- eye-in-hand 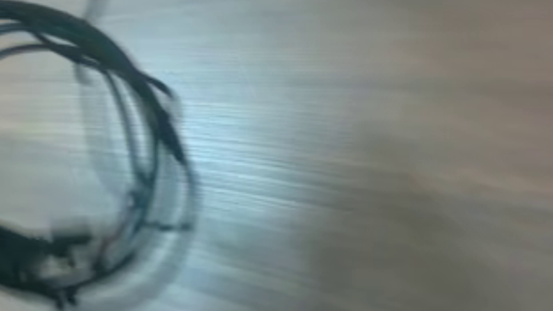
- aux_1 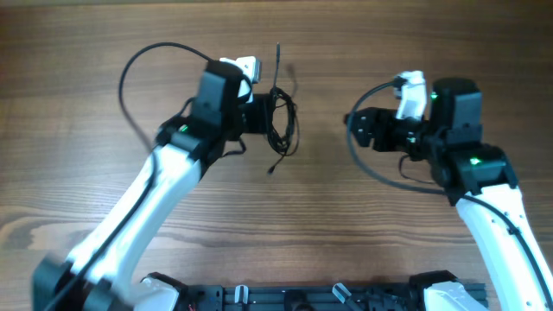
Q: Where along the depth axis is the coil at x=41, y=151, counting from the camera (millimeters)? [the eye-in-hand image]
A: 434 millimetres
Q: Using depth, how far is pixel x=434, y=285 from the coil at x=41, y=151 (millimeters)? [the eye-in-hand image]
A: 301 millimetres
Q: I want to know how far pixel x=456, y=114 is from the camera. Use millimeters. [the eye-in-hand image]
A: 308 millimetres
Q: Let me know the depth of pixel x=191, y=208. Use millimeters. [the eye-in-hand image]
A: 363 millimetres
